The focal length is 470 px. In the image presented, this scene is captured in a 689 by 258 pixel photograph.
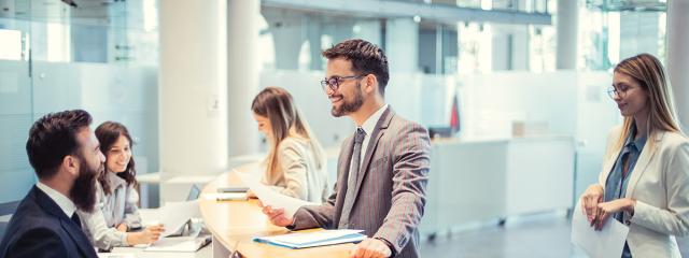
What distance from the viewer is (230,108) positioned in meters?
6.06

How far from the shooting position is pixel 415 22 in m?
9.83

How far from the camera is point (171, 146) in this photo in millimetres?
4055

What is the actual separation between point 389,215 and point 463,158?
4.17 m

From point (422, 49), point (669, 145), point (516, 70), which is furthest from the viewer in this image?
point (422, 49)

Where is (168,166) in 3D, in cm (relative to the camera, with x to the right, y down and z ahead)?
(-155, 33, 410)

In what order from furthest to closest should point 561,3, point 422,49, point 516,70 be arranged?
point 422,49
point 516,70
point 561,3

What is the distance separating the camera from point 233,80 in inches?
240

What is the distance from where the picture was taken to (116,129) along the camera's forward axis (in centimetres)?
273

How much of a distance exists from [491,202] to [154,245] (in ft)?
14.0

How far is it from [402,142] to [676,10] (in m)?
2.42

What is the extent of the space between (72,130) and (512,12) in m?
8.17

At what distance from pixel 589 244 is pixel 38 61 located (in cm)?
368

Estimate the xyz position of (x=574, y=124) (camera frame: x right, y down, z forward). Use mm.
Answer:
(3230, -68, 6551)

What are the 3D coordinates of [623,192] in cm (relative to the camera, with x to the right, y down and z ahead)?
(125, 29, 208)

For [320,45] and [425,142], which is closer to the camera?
[425,142]

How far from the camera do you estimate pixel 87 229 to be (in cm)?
242

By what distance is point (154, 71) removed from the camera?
625cm

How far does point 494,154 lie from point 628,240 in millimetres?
3730

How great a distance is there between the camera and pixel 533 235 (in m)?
5.35

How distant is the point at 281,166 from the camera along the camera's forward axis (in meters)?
2.79

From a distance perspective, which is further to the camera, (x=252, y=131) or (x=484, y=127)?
(x=484, y=127)
